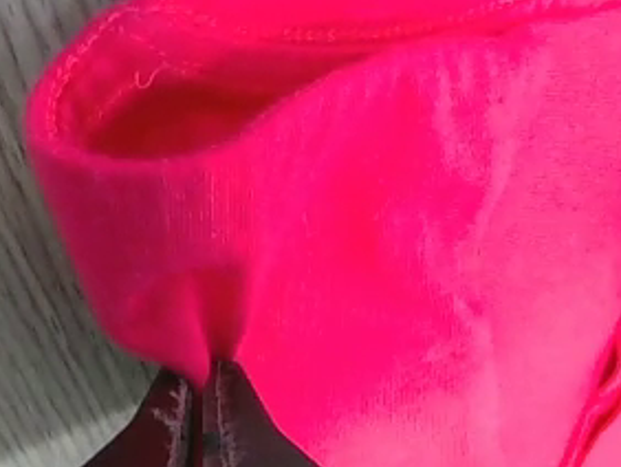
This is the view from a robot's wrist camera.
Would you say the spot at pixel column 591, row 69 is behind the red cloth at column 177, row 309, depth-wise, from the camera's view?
Yes.
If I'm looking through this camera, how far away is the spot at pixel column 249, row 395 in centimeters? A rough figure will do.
About 13 cm.
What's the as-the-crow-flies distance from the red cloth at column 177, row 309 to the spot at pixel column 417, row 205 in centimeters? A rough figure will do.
About 5 cm.
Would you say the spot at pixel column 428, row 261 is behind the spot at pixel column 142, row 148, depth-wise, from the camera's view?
Yes.
